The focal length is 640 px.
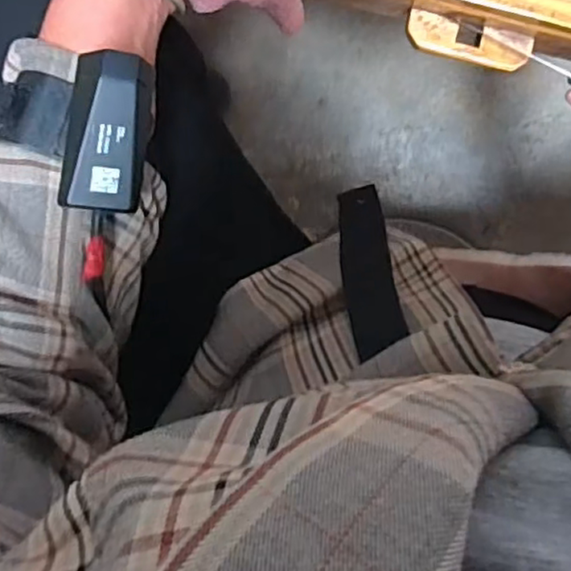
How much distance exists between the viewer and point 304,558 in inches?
5.27

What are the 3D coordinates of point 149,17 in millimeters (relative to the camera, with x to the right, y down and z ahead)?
(-71, -145, 334)

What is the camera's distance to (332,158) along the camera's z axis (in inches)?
32.81

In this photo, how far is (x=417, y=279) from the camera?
395 millimetres

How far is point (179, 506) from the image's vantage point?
157 millimetres

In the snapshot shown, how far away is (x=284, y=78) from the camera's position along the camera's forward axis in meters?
0.813

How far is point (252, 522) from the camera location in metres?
0.143

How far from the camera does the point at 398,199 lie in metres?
0.841

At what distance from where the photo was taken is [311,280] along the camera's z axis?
0.396 meters

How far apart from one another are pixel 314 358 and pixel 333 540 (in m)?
0.235

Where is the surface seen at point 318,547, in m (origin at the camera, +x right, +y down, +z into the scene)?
(0.008, 0.049, 0.134)

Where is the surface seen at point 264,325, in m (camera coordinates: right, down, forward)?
(-0.009, 0.019, 0.382)

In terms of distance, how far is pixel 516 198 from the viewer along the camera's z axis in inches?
32.87
